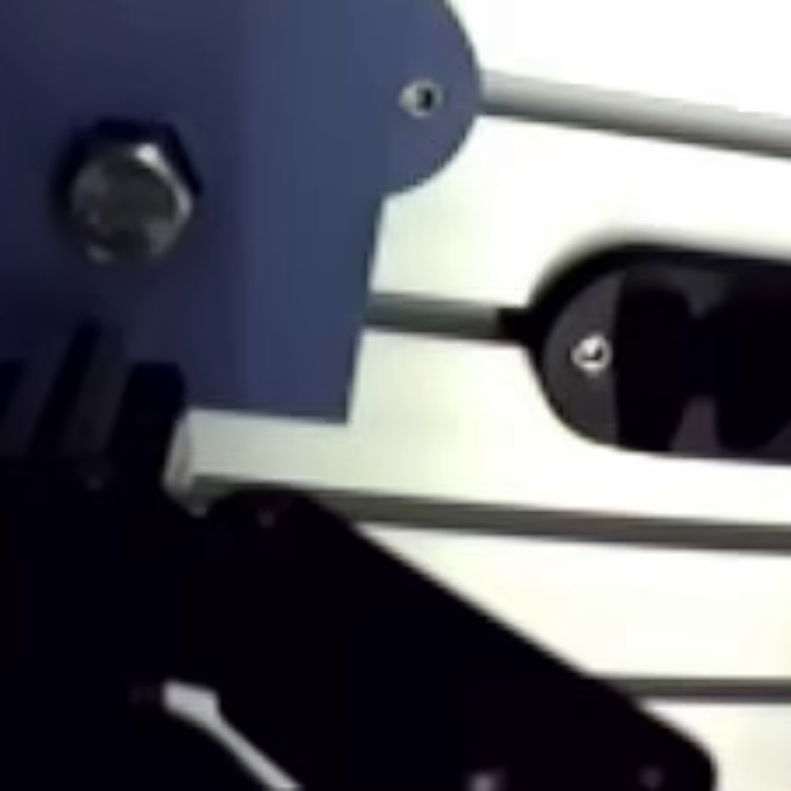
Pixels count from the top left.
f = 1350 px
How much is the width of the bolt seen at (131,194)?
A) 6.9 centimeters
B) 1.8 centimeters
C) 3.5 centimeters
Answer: B
